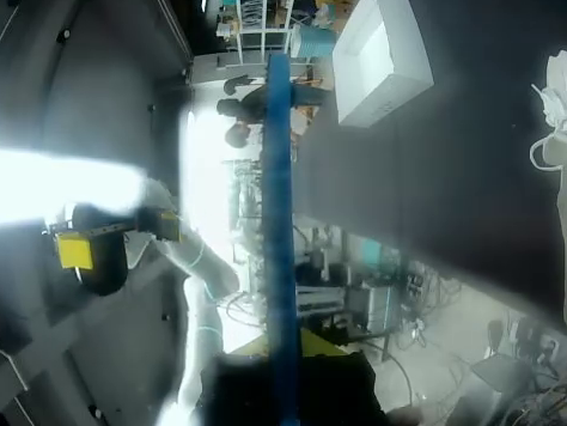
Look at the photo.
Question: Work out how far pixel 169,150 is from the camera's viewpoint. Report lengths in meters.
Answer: Depth: 4.501 m.

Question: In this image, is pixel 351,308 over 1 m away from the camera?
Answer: Yes.

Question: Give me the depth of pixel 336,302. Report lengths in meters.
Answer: Its depth is about 2.139 m.

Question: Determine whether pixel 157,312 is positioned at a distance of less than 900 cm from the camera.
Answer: Yes.

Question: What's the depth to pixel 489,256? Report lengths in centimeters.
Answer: 30.2 cm from the camera.

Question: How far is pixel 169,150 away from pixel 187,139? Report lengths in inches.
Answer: Estimated: 16.2 in.

